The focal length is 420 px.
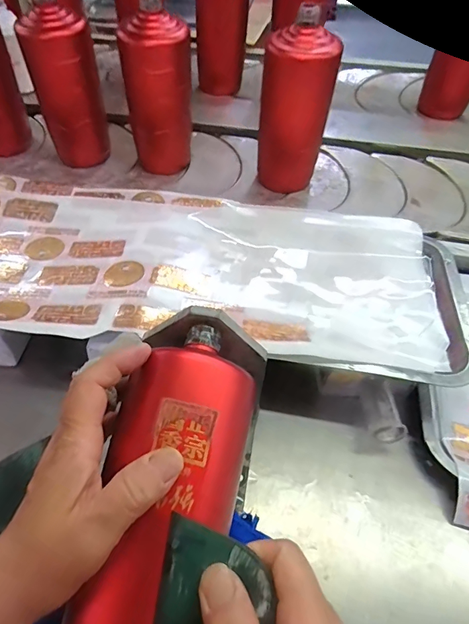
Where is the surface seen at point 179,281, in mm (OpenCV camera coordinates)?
(-55, -30, 417)

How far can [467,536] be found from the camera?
32.6 centimetres

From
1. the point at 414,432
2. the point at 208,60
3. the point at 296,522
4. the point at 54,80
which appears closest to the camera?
the point at 296,522

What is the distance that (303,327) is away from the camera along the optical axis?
395mm

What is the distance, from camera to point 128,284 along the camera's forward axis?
40.8 cm

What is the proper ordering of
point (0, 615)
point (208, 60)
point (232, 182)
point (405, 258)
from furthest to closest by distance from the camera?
point (208, 60), point (232, 182), point (405, 258), point (0, 615)

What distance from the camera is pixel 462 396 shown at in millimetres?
407

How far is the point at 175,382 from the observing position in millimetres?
255

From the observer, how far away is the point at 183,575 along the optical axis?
0.649 ft

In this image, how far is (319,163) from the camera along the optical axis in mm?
621

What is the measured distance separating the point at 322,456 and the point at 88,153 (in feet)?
1.651

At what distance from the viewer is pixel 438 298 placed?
0.423m

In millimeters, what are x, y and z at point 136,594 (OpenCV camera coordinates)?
(-51, 146, 205)

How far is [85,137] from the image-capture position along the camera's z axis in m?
0.574

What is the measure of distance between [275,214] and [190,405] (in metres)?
0.320

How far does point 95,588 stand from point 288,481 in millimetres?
182

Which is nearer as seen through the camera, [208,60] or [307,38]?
[307,38]

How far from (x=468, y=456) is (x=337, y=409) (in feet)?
0.374

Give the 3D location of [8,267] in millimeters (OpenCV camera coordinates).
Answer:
(-237, -47, 432)

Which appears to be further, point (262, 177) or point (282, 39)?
point (262, 177)

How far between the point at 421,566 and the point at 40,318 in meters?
0.371

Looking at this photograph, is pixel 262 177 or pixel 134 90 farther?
pixel 262 177

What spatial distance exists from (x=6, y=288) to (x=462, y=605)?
1.525 feet
